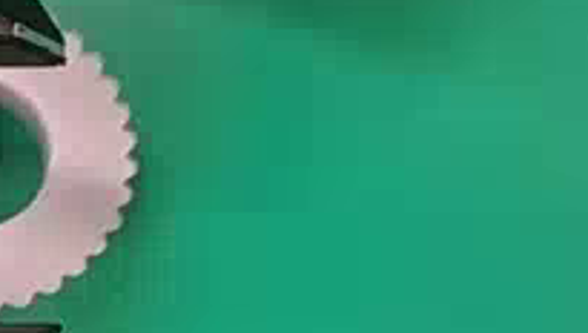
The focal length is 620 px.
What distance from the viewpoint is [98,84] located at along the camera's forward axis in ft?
0.737

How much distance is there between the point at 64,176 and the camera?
216 mm

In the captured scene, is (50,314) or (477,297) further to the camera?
(477,297)

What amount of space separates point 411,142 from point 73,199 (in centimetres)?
18.7

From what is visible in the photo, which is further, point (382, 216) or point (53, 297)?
point (382, 216)

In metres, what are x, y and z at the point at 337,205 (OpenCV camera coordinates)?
(0.022, 0.020, 0.317)

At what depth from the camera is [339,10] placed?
1.065ft

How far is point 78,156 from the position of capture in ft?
0.719

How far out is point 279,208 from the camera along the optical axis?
0.304 metres

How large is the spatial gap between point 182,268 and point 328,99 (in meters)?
0.112

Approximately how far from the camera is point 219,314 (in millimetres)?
288

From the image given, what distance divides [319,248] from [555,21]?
21.6cm

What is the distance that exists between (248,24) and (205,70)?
1.27 inches

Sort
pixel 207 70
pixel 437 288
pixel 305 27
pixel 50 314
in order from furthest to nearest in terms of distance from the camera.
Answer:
pixel 437 288
pixel 305 27
pixel 207 70
pixel 50 314

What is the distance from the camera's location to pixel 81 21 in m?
0.274

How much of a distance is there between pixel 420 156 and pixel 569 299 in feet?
0.470

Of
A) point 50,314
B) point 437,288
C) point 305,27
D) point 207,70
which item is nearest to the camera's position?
point 50,314

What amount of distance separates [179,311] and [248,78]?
11.4 centimetres

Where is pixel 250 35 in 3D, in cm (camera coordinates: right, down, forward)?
(-2.0, -6.3, 30.4)

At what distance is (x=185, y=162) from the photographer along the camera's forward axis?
28.7 centimetres

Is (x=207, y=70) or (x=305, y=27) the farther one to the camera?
(x=305, y=27)

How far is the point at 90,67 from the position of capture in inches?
8.82

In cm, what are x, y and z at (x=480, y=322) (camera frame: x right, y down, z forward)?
(10.8, 9.1, 34.9)
